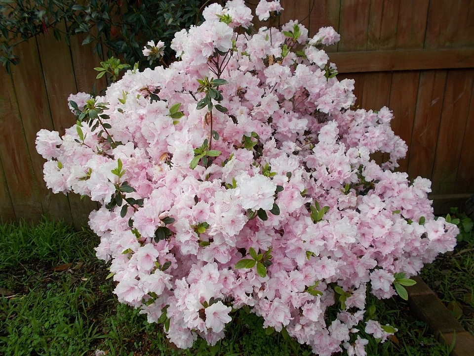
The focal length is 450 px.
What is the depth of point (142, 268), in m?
1.587
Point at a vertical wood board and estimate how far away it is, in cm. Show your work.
Pixel: (37, 122)
Edge pixels: (22, 44), (53, 216)
Apparent span = √((53 - 22)² + (216 - 44)²) = 175 px
Real span ≈ 96.7 cm
Distance from the camera = focal length × real span / apparent span = 450 × 96.7 / 175 = 248.7 cm
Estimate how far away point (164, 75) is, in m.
1.746
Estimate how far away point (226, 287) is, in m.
1.603
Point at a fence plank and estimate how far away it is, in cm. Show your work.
Pixel: (59, 105)
Edge pixels: (49, 35), (79, 228)
Apparent span = √((79 - 49)² + (228 - 35)²) = 195 px
Real span ≈ 106.4 cm
Distance from the camera = focal length × real span / apparent span = 450 × 106.4 / 195 = 245.5 cm
